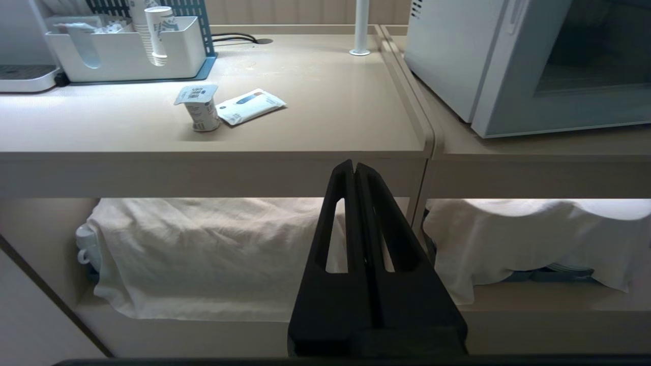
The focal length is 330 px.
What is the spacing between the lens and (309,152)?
51.9cm

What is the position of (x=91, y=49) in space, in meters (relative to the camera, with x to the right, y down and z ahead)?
(-0.491, -0.291, 0.694)

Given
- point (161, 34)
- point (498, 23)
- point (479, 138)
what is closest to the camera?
point (498, 23)

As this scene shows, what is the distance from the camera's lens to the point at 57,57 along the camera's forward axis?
2.317 ft

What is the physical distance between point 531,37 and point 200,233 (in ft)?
2.53

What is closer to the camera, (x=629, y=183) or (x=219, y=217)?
(x=629, y=183)

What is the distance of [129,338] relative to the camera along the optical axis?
92.5cm

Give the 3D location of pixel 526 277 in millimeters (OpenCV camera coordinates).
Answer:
(553, 247, 898)

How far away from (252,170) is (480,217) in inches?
22.01

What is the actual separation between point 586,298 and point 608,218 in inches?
10.07

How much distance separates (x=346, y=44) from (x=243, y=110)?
48.5cm

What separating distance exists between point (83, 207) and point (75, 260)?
0.14 metres

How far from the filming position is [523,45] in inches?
17.16

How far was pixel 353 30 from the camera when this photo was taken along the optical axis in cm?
103.4

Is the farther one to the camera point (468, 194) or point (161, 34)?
point (161, 34)

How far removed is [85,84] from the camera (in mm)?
739

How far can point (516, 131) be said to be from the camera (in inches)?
21.09

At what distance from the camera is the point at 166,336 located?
91.5 centimetres

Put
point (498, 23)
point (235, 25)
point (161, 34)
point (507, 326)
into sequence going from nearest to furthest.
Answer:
point (498, 23)
point (161, 34)
point (507, 326)
point (235, 25)

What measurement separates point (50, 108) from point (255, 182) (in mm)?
452

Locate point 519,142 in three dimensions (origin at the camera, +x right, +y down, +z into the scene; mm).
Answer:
(322, -74, 543)

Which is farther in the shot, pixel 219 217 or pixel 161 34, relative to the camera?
pixel 219 217

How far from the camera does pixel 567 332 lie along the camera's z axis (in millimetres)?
918
